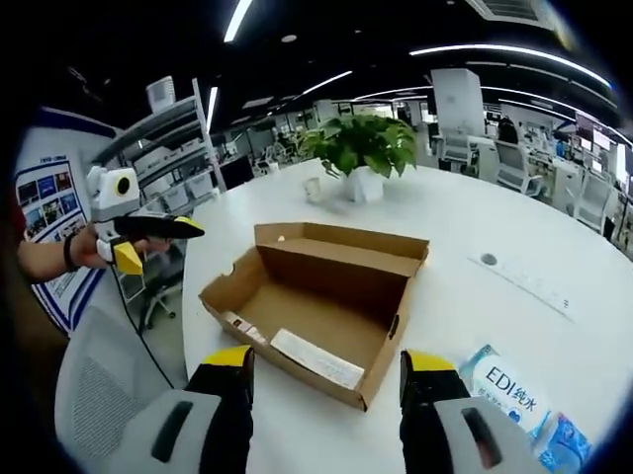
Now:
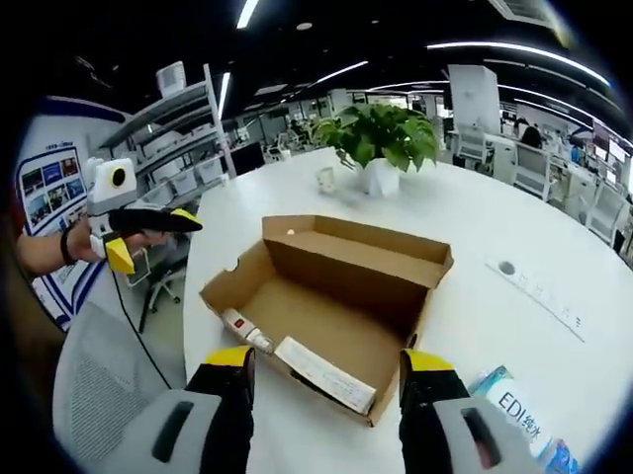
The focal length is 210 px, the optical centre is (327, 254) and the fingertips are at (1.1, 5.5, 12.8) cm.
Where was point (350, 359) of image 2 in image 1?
[339, 344]
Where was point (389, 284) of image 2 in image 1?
[372, 278]
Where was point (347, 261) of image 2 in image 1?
[334, 259]
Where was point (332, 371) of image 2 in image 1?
[324, 356]
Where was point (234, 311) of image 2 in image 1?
[232, 313]
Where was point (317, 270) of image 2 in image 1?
[308, 271]
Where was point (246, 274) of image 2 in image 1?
[242, 278]
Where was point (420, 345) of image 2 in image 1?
[405, 331]
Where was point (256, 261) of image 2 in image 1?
[250, 266]
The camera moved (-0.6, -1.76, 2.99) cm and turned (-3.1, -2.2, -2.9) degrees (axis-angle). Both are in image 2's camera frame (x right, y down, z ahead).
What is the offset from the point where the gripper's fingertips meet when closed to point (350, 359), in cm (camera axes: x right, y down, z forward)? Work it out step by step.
In image 1: (339, 344)
Lens distortion: too large to triangulate
Estimated depth ≈ 24.8 cm
Right of the camera ≈ 3.0 cm
Down from the camera ≈ 13.6 cm
From the fingertips = (right, down, depth) - fingertips = (3.0, 13.6, 24.8) - (1.1, 5.5, 12.8) = (1.9, 8.1, 12.0) cm
Between the fingers? no
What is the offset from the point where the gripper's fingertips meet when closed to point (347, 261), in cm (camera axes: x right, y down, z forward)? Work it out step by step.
In image 1: (334, 259)
Lens distortion: small
Corrected for the turn = (334, 259) rotated by (3.1, 2.2, 2.9) degrees = (342, 248)
Shift in y = 248 - 261 = -13 px
Pixels from centre = 248 - 254 = -6 px
Depth = (focal length * move down - pixels from centre * move ahead) / shift = (210 * (-1.76) - (-6) * 2.99) / (-13) = (-369.6 - (-17.94)) / (-13) = -351.66 / (-13) = 27.1 cm
Right of the camera ≈ 2.7 cm
Down from the camera ≈ 0.8 cm
From the fingertips = (right, down, depth) - fingertips = (2.7, 0.8, 27.1) - (1.1, 5.5, 12.8) = (1.6, -4.7, 14.3) cm
Between the fingers? no
